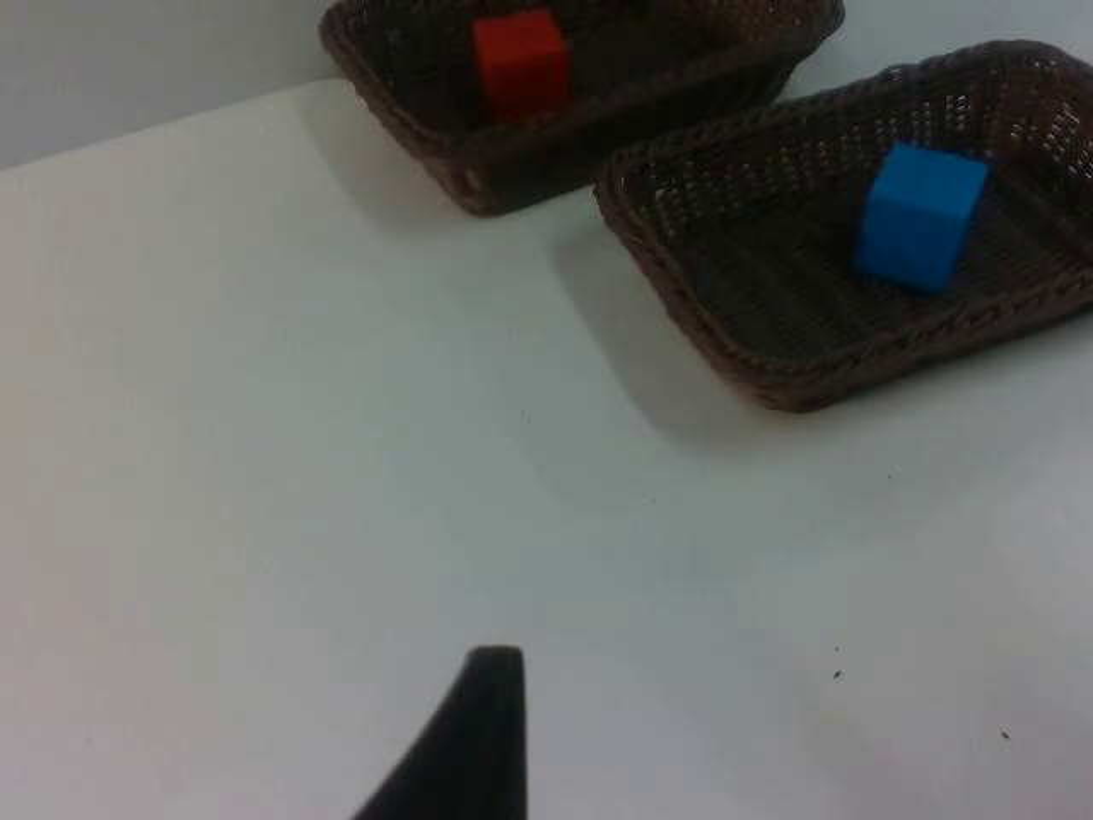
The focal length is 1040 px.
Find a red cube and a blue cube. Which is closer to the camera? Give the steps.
Red cube: pixel (521, 46), depth ~ 62.5 cm
Blue cube: pixel (924, 197), depth ~ 52.5 cm
Depths: 52.5 < 62.5
Closer to the camera: blue cube
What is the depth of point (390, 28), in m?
0.680
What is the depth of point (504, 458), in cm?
51.2
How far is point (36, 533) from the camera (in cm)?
49.5
